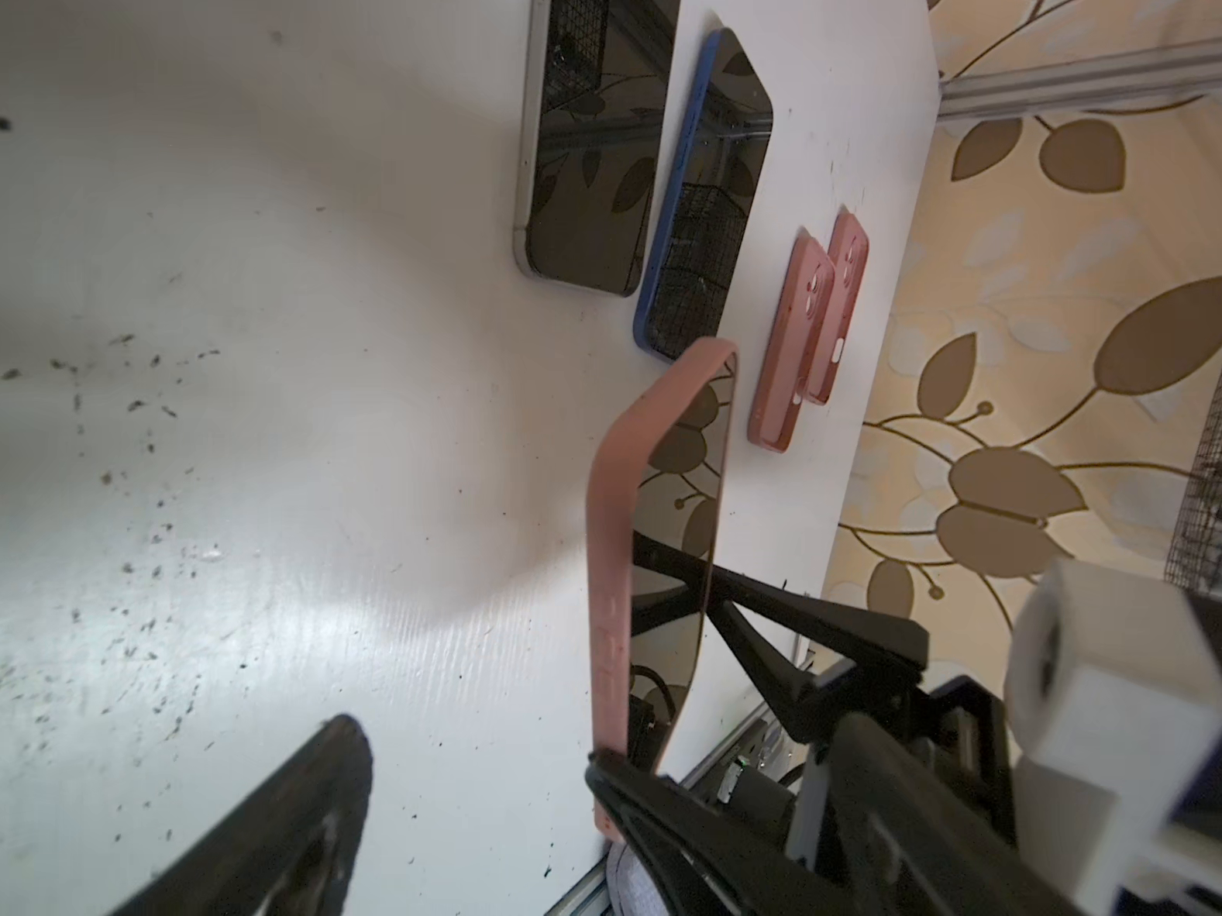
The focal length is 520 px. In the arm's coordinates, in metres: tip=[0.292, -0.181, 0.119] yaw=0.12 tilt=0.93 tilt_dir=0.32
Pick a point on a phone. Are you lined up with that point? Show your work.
Phone: pixel (601, 39)
Where the gripper would land if it went straight down: (317, 565)
Error right in the picture ≈ 0.118 m
Error up in the picture ≈ 0.154 m
Picture right, in the arm's axes = (cos(yaw), sin(yaw)) = (cos(0.12), sin(0.12)) = (0.993, 0.120)
Picture up, in the arm's axes = (-sin(yaw), cos(yaw)) = (-0.120, 0.993)
Move = error right × picture right + error up × picture up = 0.118 × (0.993, 0.120) + 0.154 × (-0.120, 0.993) = (0.099, 0.167) m
New position = tip + move = (0.292, -0.181) + (0.099, 0.167) = (0.391, -0.014) m
Length of the move = √(0.099² + 0.167²) = 0.194 m
Lined up (within 0.02 m)? 0.194 ≥ 0.02, so no
